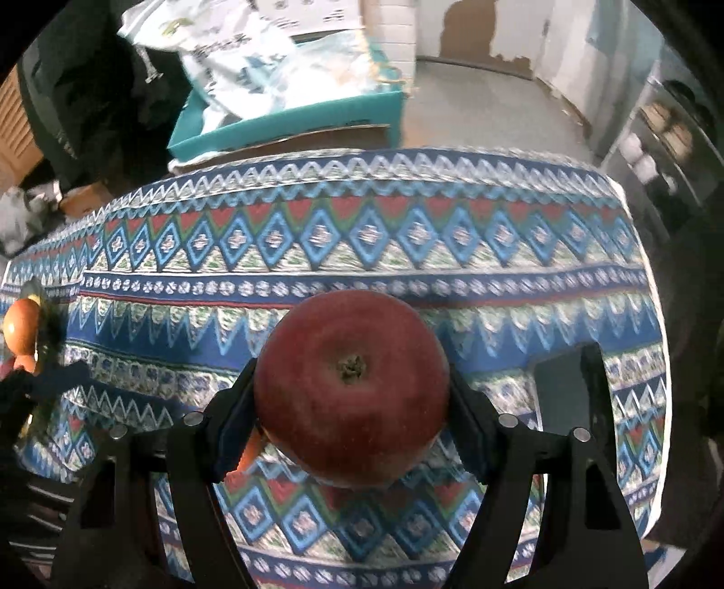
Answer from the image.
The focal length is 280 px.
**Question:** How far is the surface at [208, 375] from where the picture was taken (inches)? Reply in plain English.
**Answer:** It's about 7.1 inches away.

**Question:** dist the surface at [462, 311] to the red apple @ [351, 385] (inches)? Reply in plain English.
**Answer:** Approximately 5.4 inches.

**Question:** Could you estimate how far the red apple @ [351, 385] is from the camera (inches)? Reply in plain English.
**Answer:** The depth is 2.9 inches.

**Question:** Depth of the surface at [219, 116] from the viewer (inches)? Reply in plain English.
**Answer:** Close to 14.5 inches.

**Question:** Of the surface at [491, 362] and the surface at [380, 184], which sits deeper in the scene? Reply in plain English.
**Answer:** Looks like the surface at [380, 184].

